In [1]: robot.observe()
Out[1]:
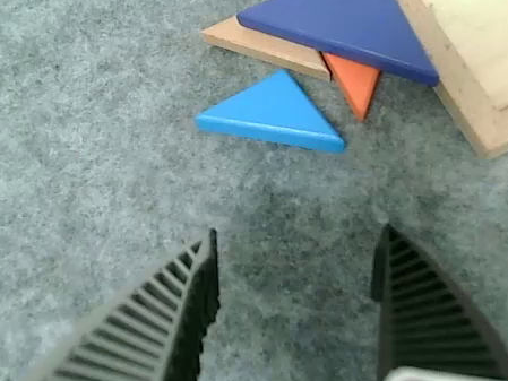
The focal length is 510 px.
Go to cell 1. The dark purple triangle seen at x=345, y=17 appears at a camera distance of 5.6 inches.
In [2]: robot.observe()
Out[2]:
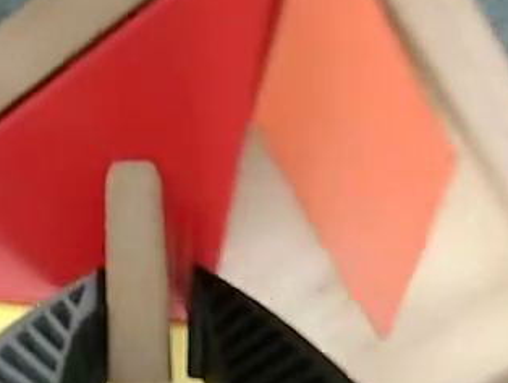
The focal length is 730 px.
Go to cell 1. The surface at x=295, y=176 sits 5.9 inches from the camera.
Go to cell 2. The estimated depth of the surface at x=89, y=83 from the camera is 3.7 inches.
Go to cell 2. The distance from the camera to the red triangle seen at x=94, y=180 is 4.0 inches.
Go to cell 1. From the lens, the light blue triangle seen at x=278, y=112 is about 5.8 inches away.
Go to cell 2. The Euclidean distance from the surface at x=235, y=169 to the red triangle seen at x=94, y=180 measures 0.8 inches.
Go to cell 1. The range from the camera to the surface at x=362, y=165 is 5.7 inches.
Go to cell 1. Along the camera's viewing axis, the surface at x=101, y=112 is 6.6 inches out.
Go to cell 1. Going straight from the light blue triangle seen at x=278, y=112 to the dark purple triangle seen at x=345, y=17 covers 1.3 inches.
